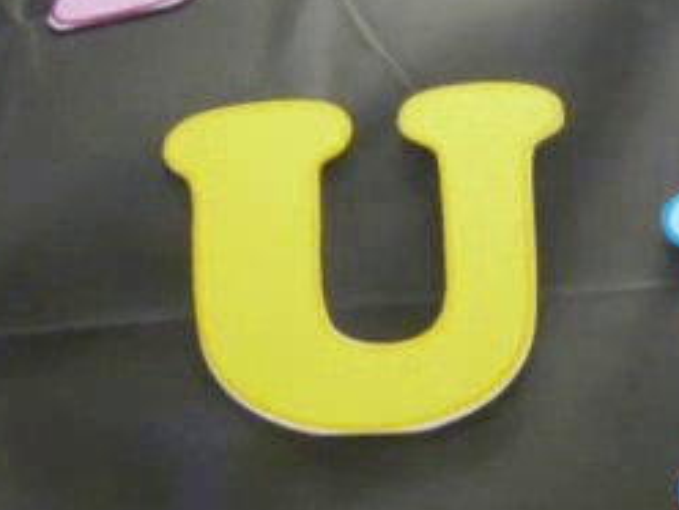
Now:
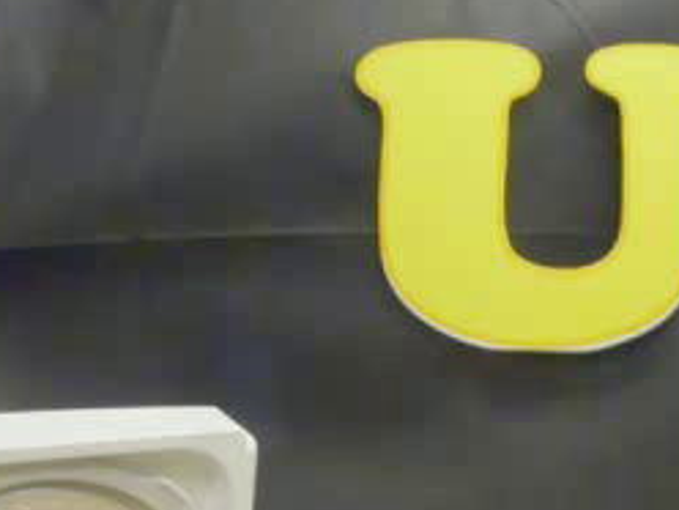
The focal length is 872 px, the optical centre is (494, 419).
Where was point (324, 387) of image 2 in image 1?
[163, 484]
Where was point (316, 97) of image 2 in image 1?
[133, 175]
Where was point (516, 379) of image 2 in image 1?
[356, 464]
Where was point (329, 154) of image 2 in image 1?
[149, 236]
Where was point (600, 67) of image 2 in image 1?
[415, 115]
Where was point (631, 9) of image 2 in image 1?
[455, 46]
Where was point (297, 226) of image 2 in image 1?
[123, 314]
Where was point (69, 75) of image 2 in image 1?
out of view
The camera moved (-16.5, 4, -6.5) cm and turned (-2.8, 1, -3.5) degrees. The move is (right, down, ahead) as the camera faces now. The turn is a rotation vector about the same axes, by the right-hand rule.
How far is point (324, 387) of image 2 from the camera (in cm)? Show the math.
Match in image 1: (163, 484)
Lens distortion: too large to triangulate
Estimated depth ≈ 82.9 cm
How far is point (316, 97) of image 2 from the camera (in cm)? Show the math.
Match in image 1: (133, 175)
Lens distortion: too large to triangulate
Estimated depth ≈ 81.3 cm
